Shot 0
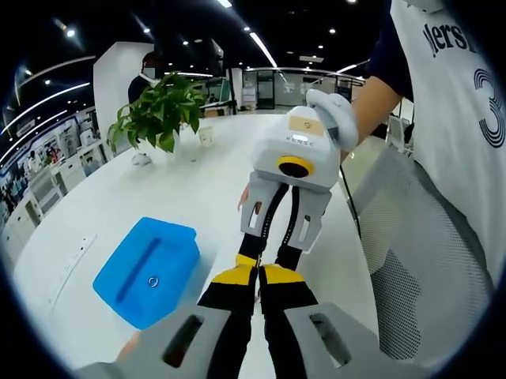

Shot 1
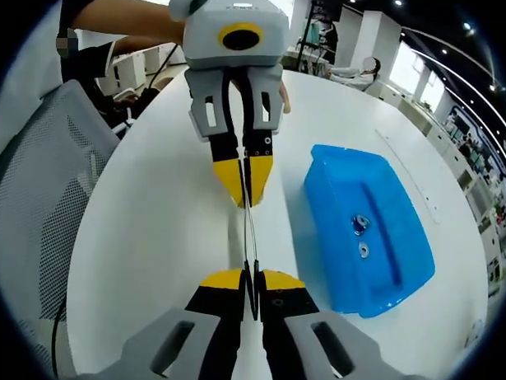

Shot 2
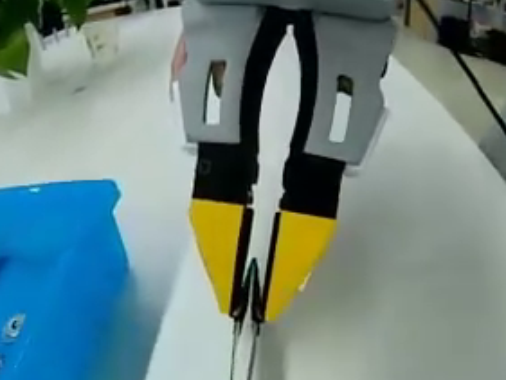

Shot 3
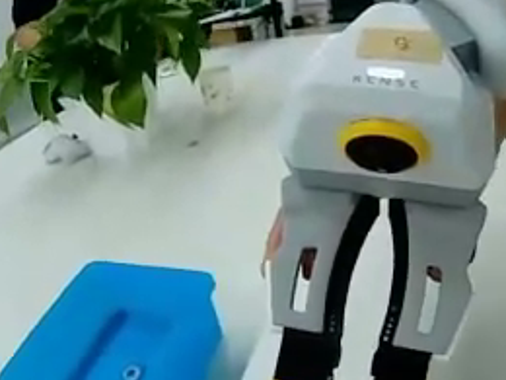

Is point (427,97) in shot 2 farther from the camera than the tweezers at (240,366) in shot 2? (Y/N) Y
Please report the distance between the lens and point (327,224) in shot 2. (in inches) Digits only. 5.4
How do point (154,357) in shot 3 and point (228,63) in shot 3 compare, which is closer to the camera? point (154,357) in shot 3
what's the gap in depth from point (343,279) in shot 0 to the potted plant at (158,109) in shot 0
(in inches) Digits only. 7.8
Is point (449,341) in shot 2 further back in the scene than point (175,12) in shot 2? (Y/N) N
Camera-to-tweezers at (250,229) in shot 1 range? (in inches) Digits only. 6.4
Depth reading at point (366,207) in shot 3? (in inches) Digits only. 6.7
